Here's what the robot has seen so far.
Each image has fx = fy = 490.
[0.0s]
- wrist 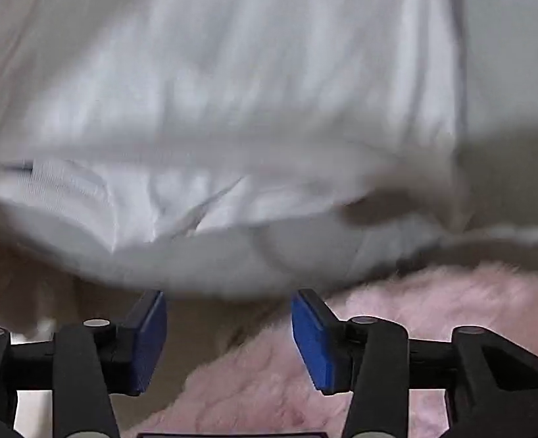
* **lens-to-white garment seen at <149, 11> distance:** 24 centimetres
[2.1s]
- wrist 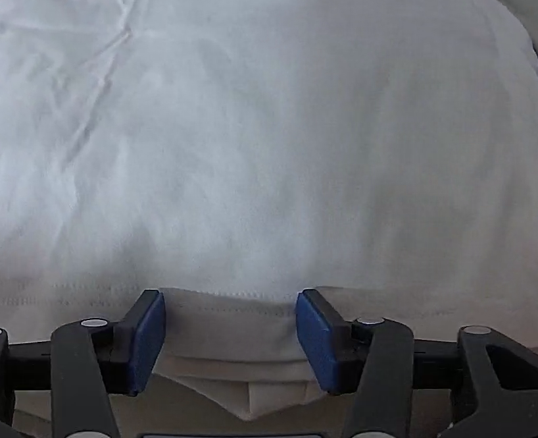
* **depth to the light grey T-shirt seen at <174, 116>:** 20 centimetres
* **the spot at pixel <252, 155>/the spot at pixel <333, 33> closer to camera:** the spot at pixel <252, 155>
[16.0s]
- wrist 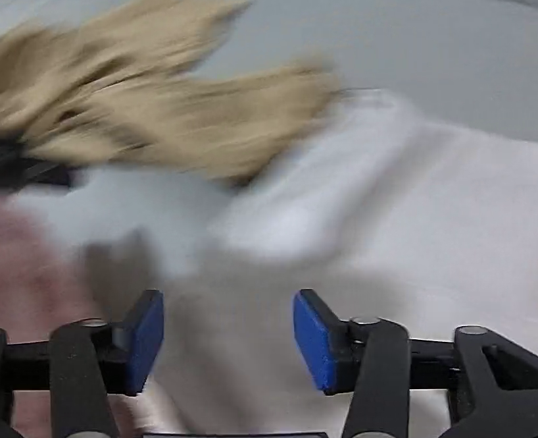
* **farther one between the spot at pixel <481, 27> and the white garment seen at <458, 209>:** the spot at pixel <481, 27>
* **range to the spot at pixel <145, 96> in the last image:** 35 centimetres
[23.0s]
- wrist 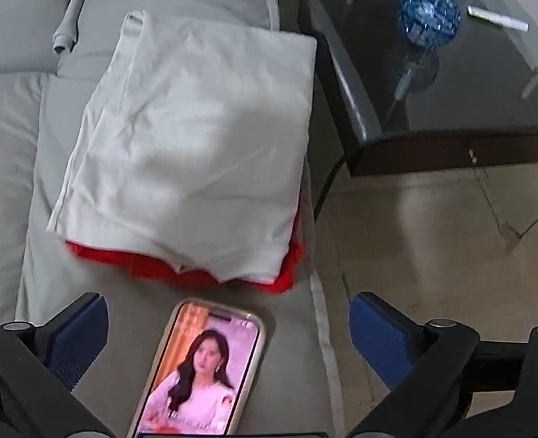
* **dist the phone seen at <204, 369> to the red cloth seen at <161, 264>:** 10 centimetres
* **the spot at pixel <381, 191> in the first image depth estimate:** 24 centimetres
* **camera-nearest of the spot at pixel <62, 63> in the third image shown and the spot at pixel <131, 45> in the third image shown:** the spot at pixel <62, 63> in the third image shown
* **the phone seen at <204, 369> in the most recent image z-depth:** 40 centimetres
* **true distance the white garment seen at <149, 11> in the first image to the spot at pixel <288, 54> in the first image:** 8 centimetres
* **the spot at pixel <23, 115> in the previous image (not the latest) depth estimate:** 39 centimetres
